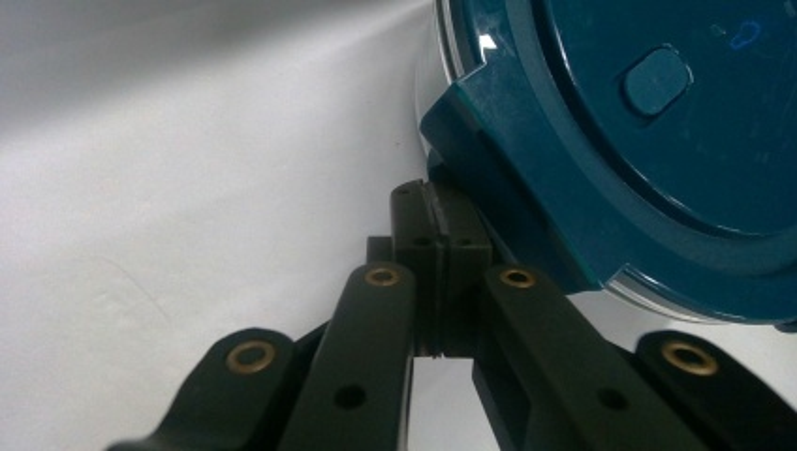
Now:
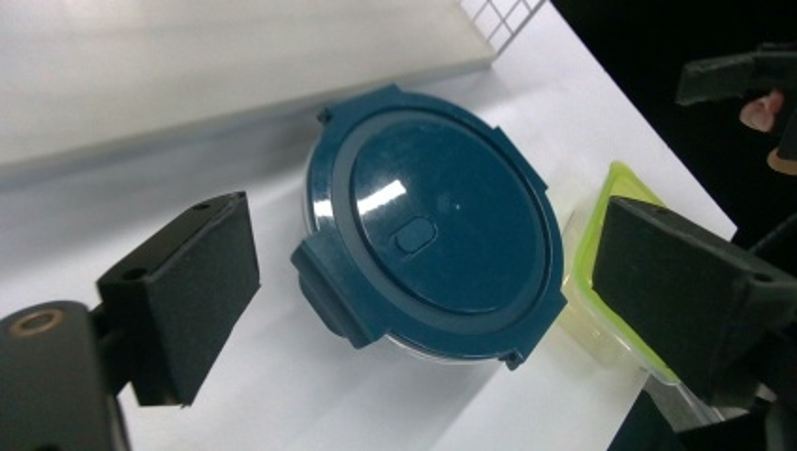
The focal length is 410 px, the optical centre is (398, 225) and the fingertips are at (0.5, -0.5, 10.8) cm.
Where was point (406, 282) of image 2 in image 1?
[646, 176]
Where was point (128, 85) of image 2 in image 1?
out of view
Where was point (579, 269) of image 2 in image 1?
out of view
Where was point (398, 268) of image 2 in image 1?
[630, 146]
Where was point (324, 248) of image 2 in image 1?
[496, 101]
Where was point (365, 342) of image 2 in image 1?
[582, 287]
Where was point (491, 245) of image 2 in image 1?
[777, 109]
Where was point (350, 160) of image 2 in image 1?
out of view
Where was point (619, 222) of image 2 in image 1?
out of view
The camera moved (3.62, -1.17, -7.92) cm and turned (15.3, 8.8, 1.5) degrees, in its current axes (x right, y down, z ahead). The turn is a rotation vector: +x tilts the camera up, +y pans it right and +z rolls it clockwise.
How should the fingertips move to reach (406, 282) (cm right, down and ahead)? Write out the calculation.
Match in image 1: (646, 176)
Lens distortion: small
Corrected for the turn = (646, 176) rotated by (-15.3, -8.8, -1.5) degrees = (567, 281)
Parallax in x = 567 - 406 = 161 px
Pixels from centre = 567 - 398 = 169 px
Depth = (focal length · move right - pixels from centre · move ahead) / parallax = (410 · 3.62 - 169 · (-7.92)) / 161 = (1484.2 - (-1338.48)) / 161 = 2822.68 / 161 = 17.5 cm
Right of the camera = (x - centre x) · depth / focal length = (406 - 398) · 17.5 / 410 = 0.3 cm
Down from the camera = (y - centre y) · depth / focal length = (282 - 225) · 17.5 / 410 = 2.4 cm
Offset = (right, down, depth) - fingertips = (0.3, 2.4, 17.5) - (0.5, -0.5, 10.8) = (-0.2, 2.9, 6.7) cm
If I closed now, would that point be between the fingertips? no
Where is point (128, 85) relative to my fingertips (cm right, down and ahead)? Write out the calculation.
Match in image 1: out of view, so can't triangulate
Estimated depth ≈ 21.5 cm
Right of the camera ≈ -14.3 cm
Down from the camera ≈ -7.5 cm
Offset = (right, down, depth) - fingertips = (-14.3, -7.5, 21.5) - (0.5, -0.5, 10.8) = (-14.8, -7.0, 10.7) cm
If I closed now, would that point be between the fingertips? no
